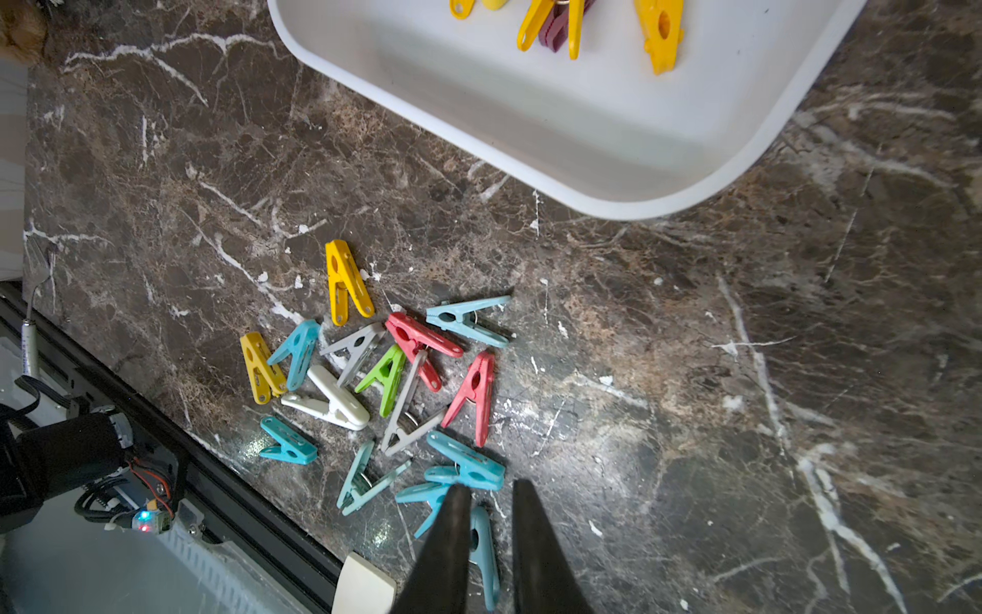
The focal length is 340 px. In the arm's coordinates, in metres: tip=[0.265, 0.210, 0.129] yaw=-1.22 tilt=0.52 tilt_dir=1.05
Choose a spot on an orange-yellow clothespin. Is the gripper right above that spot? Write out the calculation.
Orange-yellow clothespin: at (660, 39)
Spot straight below the gripper: (560, 382)
Error right in the image ~ 0.046 m
Error up in the image ~ 0.162 m
Image right, in the arm's axes = (cos(yaw), sin(yaw)) = (cos(-1.22), sin(-1.22)) = (0.344, -0.939)
Image up, in the arm's axes = (-sin(yaw), cos(yaw)) = (0.939, 0.344)
Move = error right * image right + error up * image up = 0.046 * (0.344, -0.939) + 0.162 * (0.939, 0.344) = (0.168, 0.013) m
New position = tip + move = (0.265, 0.210) + (0.168, 0.013) = (0.433, 0.223) m
Length of the move = sqrt(0.168**2 + 0.013**2) = 0.169 m
Lined up (within 0.02 m)? 0.169 >= 0.02, so no
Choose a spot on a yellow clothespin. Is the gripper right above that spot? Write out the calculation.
Yellow clothespin: at (267, 378)
Spot straight below the gripper: (560, 382)
Error right in the image ~ -0.231 m
Error up in the image ~ -0.018 m
Image right, in the arm's axes = (cos(yaw), sin(yaw)) = (cos(-1.22), sin(-1.22)) = (0.344, -0.939)
Image up, in the arm's axes = (-sin(yaw), cos(yaw)) = (0.939, 0.344)
Move = error right * image right + error up * image up = -0.231 * (0.344, -0.939) + (-0.018) * (0.939, 0.344) = (-0.096, 0.211) m
New position = tip + move = (0.265, 0.210) + (-0.096, 0.211) = (0.169, 0.421) m
Length of the move = sqrt((-0.096)**2 + 0.211**2) = 0.232 m
Lined up (within 0.02 m)? 0.232 >= 0.02, so no
